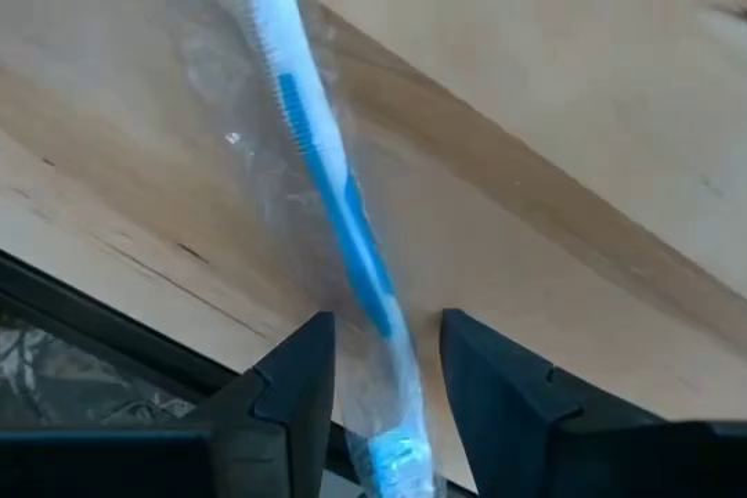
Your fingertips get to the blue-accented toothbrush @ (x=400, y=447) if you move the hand 1 mm right, 29 mm down and 10 mm back.
